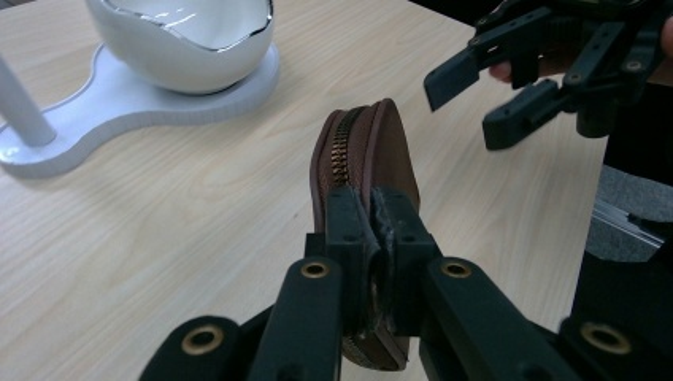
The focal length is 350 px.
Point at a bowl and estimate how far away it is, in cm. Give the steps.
Location: (192, 43)
Endpoints: (110, 47), (267, 47)
Span in the image = 267 - 110 = 157 px
True span: about 11.3 cm
Distance from the camera = focal length * true span / span in the image = 350 * 11.3 / 157 = 25.2 cm
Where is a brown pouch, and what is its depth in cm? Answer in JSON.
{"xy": [361, 161], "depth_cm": 13.3}
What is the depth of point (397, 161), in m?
0.171
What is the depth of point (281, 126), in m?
0.306
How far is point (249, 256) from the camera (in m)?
0.224
